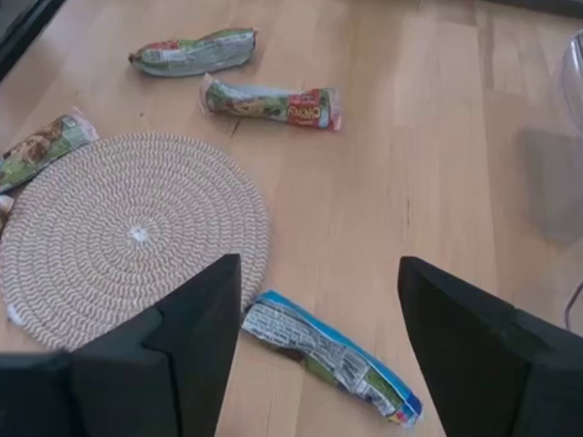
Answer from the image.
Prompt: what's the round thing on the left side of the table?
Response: a woven placemat

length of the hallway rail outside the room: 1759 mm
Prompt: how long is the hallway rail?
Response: The hallway rail is 1759 mm long.

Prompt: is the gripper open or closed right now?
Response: The gripper is open, with a clear gap between its fingers.

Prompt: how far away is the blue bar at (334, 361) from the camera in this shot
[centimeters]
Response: roughly 25.7 centimeters

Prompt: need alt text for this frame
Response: Wrist camera view of a wooden table with several wrapped bars scattered around a round woven mat.

